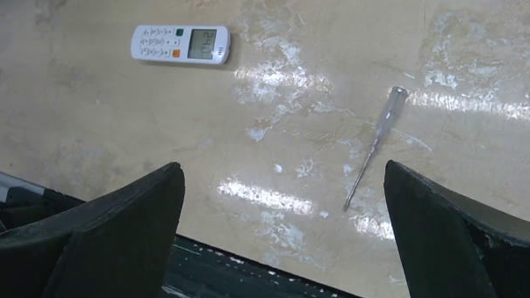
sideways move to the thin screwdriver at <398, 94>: right 11 centimeters
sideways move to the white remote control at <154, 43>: left 16 centimeters
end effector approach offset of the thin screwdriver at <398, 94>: 16 centimeters
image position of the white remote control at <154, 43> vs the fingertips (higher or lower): higher
